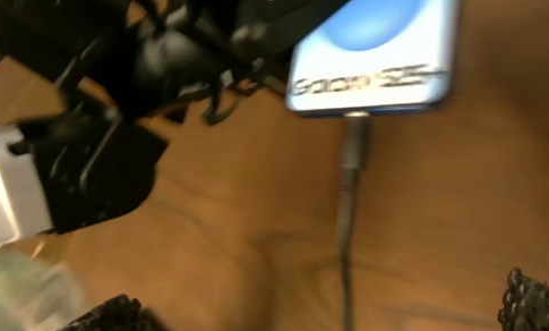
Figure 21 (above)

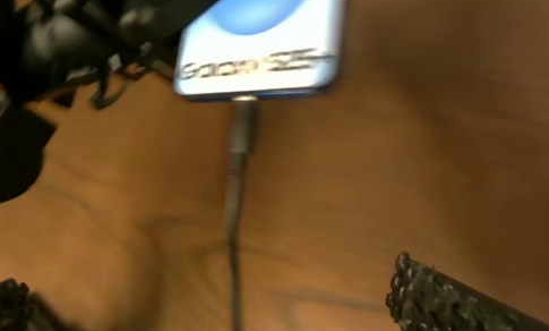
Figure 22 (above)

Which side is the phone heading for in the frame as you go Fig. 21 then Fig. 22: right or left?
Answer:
left
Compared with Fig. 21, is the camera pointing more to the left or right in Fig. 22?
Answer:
right
